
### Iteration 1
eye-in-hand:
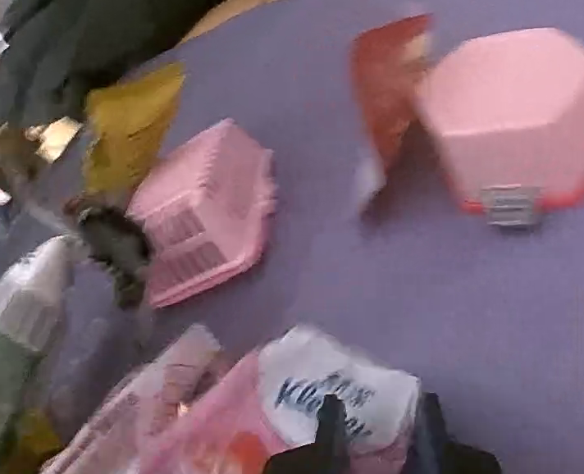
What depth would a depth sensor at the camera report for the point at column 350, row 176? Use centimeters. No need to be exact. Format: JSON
{"result_cm": 21}
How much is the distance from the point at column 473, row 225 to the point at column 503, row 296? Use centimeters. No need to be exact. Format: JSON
{"result_cm": 3}
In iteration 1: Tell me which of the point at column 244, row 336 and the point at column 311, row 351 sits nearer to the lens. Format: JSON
{"result": "point at column 311, row 351"}
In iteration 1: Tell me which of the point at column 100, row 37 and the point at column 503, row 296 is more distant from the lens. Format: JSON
{"result": "point at column 100, row 37"}

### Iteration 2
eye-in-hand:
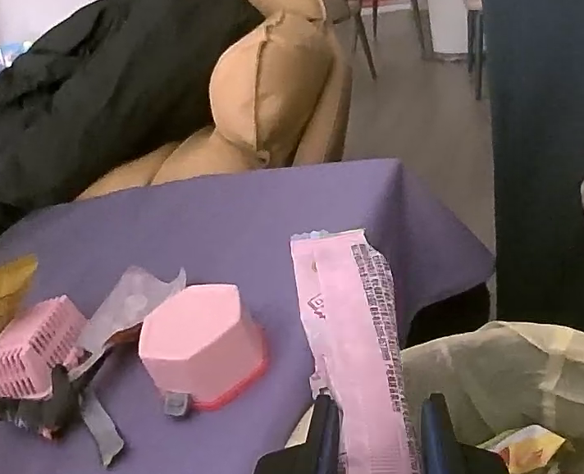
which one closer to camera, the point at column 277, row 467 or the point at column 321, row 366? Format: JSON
{"result": "point at column 277, row 467"}
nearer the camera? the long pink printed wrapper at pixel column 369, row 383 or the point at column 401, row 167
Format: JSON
{"result": "long pink printed wrapper at pixel column 369, row 383"}
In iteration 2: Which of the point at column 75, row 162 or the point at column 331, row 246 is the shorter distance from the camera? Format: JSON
{"result": "point at column 331, row 246"}
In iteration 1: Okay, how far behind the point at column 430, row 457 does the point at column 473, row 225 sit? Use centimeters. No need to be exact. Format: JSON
{"result_cm": 7}
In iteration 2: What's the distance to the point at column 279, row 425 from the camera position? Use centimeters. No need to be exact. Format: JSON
{"result_cm": 22}
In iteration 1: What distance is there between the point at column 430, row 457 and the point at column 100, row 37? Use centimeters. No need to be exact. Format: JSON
{"result_cm": 61}
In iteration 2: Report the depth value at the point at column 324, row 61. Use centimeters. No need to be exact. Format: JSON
{"result_cm": 67}
